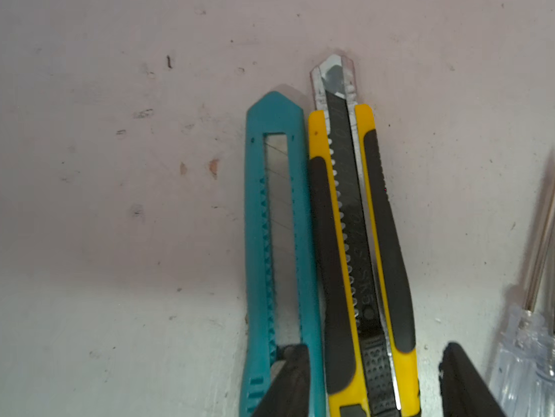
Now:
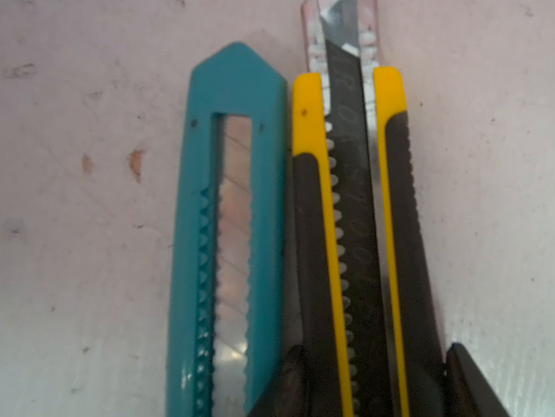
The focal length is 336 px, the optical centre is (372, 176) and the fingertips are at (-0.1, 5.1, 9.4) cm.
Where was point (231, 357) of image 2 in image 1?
[287, 286]
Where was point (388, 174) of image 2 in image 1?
[367, 168]
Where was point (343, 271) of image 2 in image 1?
[343, 228]
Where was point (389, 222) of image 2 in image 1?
[369, 196]
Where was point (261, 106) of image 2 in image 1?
[291, 127]
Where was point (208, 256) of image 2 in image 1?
[267, 219]
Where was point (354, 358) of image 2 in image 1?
[353, 283]
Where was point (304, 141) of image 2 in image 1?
[316, 149]
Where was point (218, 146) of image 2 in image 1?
[266, 153]
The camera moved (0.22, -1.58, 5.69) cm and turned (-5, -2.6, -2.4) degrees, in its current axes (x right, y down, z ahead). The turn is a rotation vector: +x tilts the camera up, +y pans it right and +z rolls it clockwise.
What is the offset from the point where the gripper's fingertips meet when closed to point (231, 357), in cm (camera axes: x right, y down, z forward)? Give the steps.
In image 1: (287, 286)
Lens distortion: small
Without the rotation = (287, 286) rotated by (5, 2.6, 2.4) degrees = (301, 250)
Parallax in y = 250 − 357 = -107 px
Pixels from centre = 250 − 176 = 74 px
Depth = (focal length × move down − pixels from centre × move ahead) ÷ parallax = (336 × (-1.58) − 74 × 5.69) ÷ (-107) = (-530.88 − 421.06) ÷ (-107) = -951.94 ÷ (-107) = 8.9 cm
Right of the camera ≈ -3.8 cm
Down from the camera ≈ 4.5 cm
Offset = (right, down, depth) − fingertips = (-3.8, 4.5, 8.9) − (-0.1, 5.1, 9.4) = (-3.7, -0.6, -0.5) cm
Between the fingers? maybe
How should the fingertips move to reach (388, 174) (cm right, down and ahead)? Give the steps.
In image 1: (367, 168)
Lens distortion: small
Without the rotation = (367, 168) rotated by (5, 2.6, 2.4) degrees = (383, 139)
Parallax in y = 139 − 174 = -35 px
Pixels from centre = 139 − 176 = -37 px
Depth = (focal length × move down − pixels from centre × move ahead) ÷ parallax = (336 × (-1.58) − (-37) × 5.69) ÷ (-35) = (-530.88 − (-210.53)) ÷ (-35) = -320.35 ÷ (-35) = 9.2 cm
Right of the camera = (x − centre x) × depth ÷ focal length = (388 − 372) × 9.2 ÷ 336 = 0.4 cm
Down from the camera = (y − centre y) × depth ÷ focal length = (174 − 176) × 9.2 ÷ 336 = -0.1 cm
Offset = (right, down, depth) − fingertips = (0.4, -0.1, 9.2) − (-0.1, 5.1, 9.4) = (0.5, -5.2, -0.2) cm
Between the fingers? no
